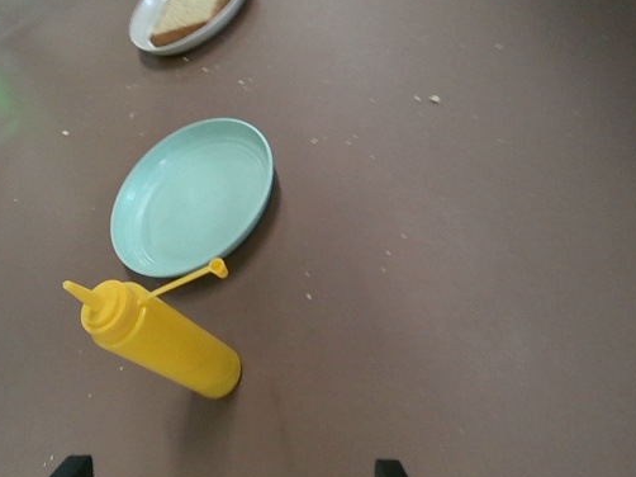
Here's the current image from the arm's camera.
Input: Is the straight-line distance between the gripper's fingertips and the yellow squeeze bottle at most 0.4 m?
Output: Yes.
Input: What is the depth of the mint-green plate @ <195, 194> relative to the yellow squeeze bottle, as seen from the camera: farther or closer?
Output: farther
Input: If the gripper moves to the left, does it get farther from the mint-green plate @ <195, 194>?
Output: No.
Input: To put the yellow squeeze bottle at the mint-green plate @ <195, 194>, which way in the frame must it move? Answer with up or down.
Output: up
